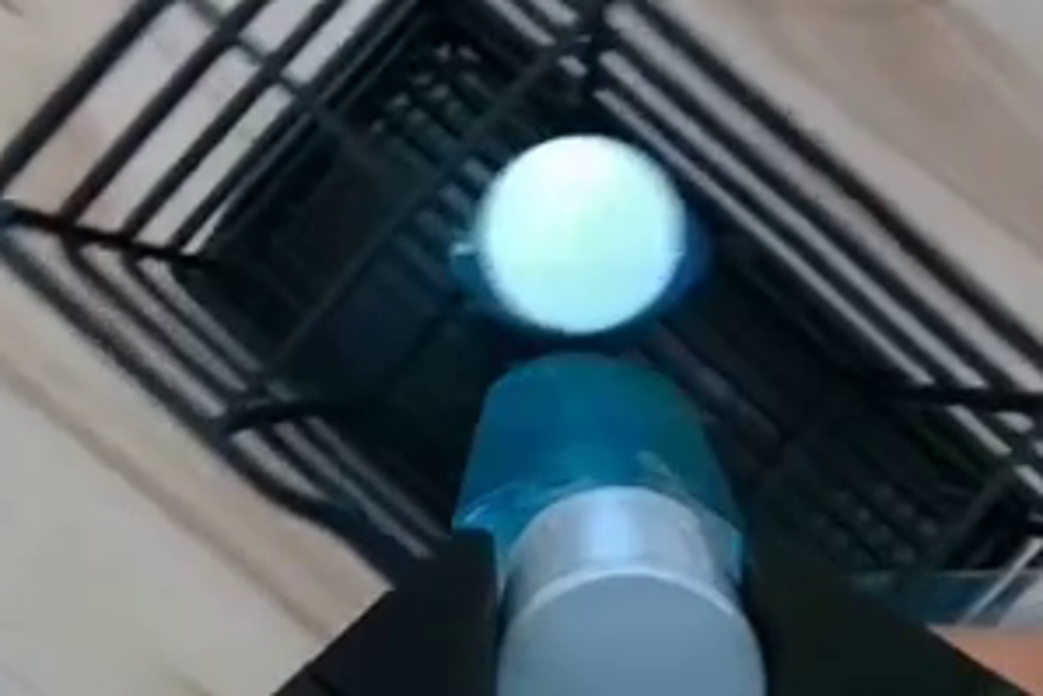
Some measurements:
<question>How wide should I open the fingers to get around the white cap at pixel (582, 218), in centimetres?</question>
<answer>2.4 cm.</answer>
